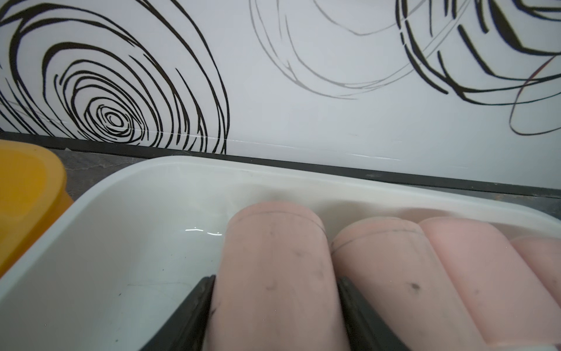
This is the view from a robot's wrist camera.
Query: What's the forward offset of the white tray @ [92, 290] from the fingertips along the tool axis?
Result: 13 mm
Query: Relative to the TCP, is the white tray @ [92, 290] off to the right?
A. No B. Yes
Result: A.
